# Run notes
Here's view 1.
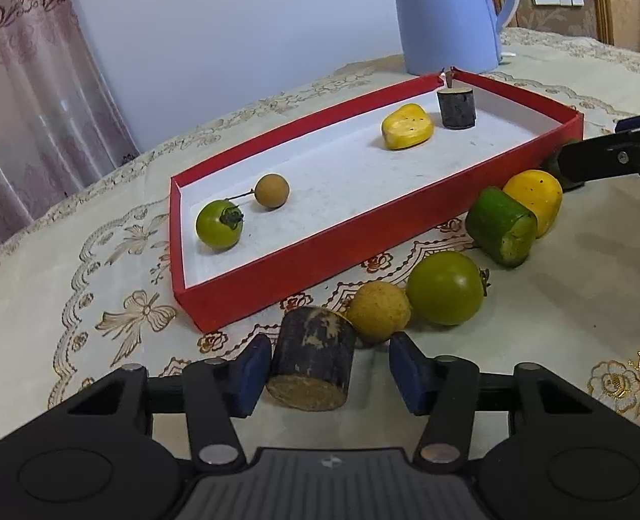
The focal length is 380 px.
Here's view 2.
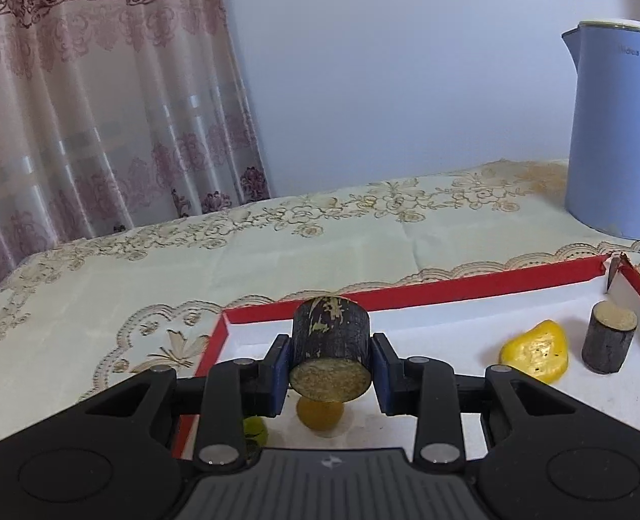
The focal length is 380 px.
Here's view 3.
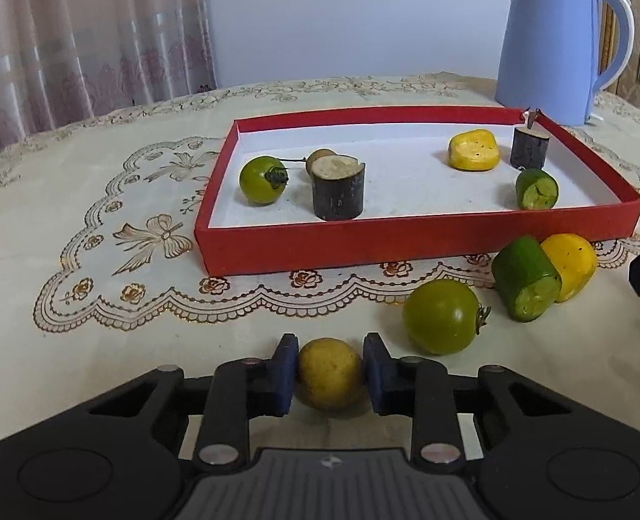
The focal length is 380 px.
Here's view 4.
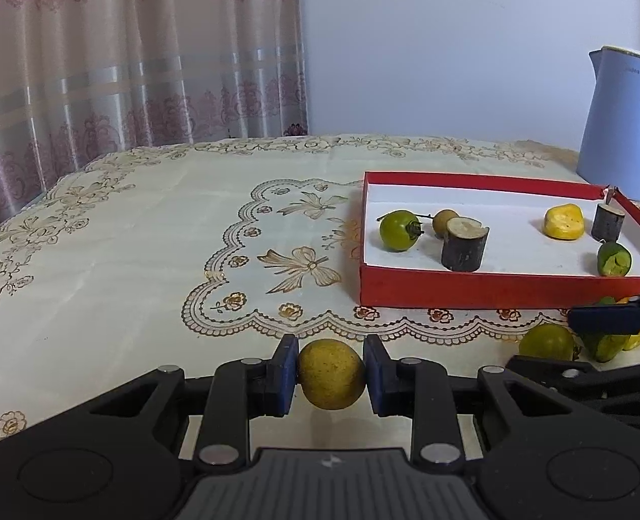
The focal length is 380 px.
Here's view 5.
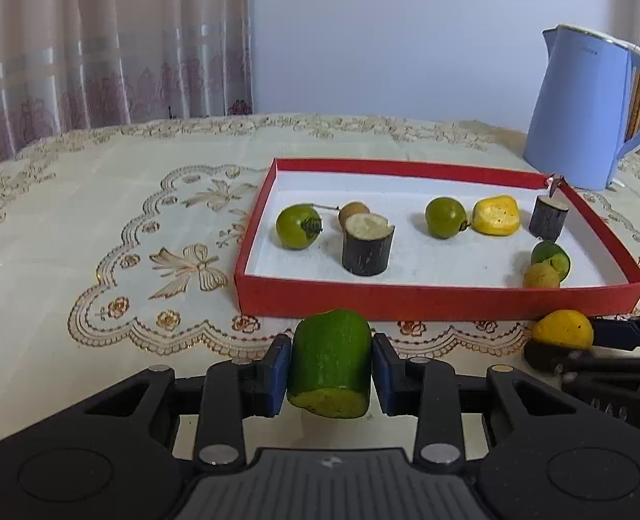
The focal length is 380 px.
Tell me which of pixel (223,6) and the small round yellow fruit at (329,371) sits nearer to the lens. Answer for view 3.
small round yellow fruit at (329,371)
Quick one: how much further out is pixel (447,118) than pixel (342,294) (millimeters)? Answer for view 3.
144
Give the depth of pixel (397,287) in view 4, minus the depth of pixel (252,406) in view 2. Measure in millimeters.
152
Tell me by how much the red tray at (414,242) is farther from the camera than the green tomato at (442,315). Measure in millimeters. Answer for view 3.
54
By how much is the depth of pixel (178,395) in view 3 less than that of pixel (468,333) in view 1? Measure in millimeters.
76
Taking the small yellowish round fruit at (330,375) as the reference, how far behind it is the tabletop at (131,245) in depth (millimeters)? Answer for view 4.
227
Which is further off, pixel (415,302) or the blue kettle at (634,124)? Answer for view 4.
blue kettle at (634,124)
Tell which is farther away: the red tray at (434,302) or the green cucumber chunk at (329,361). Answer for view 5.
red tray
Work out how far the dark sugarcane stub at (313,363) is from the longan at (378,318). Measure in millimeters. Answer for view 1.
40
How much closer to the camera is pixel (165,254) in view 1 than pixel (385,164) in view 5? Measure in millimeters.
75
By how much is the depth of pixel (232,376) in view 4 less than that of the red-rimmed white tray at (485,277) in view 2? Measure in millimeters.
160
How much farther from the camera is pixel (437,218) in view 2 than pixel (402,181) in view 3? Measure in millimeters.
126
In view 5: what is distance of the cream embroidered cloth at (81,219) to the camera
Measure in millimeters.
331
